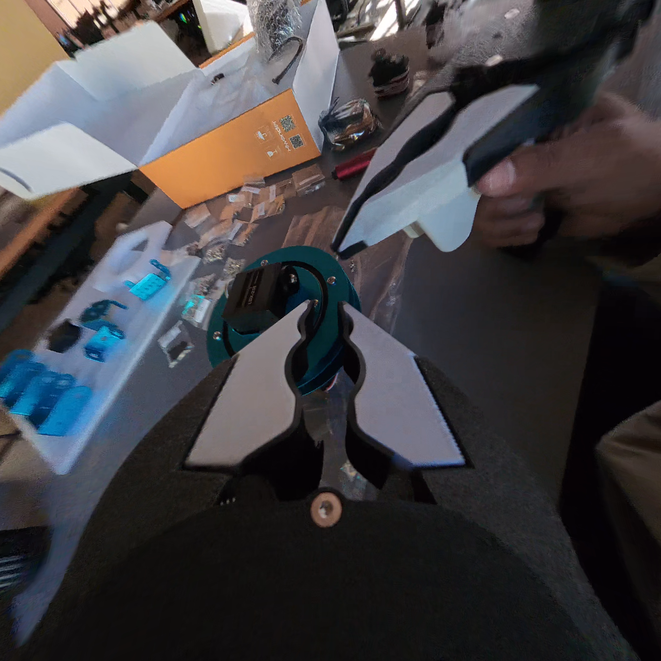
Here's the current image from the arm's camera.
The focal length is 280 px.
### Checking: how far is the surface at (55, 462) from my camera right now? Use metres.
0.330

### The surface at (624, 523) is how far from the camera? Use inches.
8.1

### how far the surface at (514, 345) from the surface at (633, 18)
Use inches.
6.4

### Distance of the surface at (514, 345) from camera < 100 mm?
nope

